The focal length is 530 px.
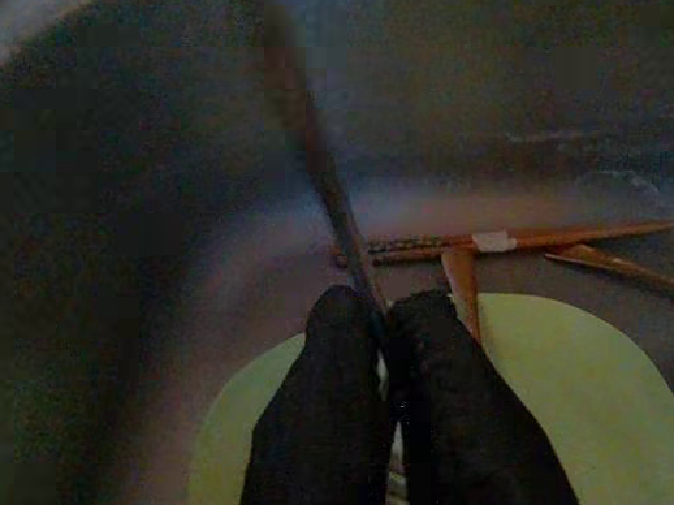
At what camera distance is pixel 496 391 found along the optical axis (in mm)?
66

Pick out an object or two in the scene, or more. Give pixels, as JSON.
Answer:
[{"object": "pale green plate", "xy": [580, 406]}, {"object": "thin dark utensil", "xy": [310, 132]}]

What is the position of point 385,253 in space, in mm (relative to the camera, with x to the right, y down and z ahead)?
(31, 1, 327)

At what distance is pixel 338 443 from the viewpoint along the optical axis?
60mm

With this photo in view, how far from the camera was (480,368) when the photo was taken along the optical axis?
0.069 meters

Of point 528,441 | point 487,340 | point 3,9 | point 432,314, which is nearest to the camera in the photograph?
point 528,441

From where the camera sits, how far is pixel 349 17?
0.871 feet

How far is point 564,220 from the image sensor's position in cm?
32.7

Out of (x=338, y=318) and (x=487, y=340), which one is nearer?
(x=338, y=318)

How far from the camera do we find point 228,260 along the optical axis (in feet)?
1.008

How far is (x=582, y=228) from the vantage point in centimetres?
32.5

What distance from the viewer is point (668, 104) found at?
0.972ft

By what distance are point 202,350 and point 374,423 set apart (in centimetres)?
23.0

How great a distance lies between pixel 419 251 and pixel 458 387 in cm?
26.2

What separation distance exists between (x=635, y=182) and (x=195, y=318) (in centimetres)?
28.1

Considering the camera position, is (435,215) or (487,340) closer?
(487,340)

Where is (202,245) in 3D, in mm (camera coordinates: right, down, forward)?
(-76, -4, 297)

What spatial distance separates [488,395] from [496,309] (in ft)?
0.777
